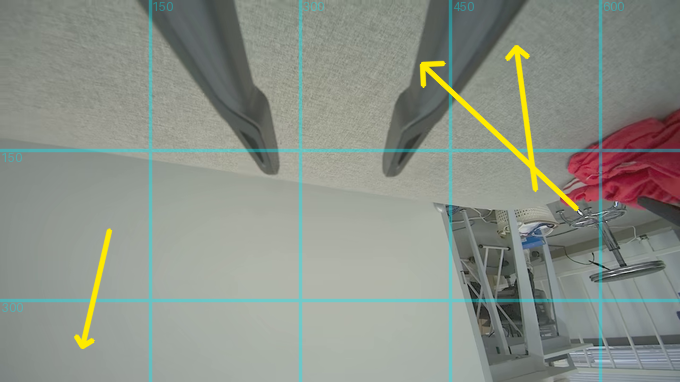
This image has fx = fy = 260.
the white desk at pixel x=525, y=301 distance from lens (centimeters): 100.4
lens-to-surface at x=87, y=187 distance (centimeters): 43.4
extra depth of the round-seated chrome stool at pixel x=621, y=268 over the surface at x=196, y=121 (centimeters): 100.9
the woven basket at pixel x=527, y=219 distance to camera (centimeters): 131.4
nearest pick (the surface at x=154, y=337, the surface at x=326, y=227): surface at x=154, y=337
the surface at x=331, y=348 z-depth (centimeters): 48.1
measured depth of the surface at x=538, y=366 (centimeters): 88.9
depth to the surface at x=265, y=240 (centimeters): 52.6
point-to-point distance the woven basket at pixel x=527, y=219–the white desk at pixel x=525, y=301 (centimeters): 48.2
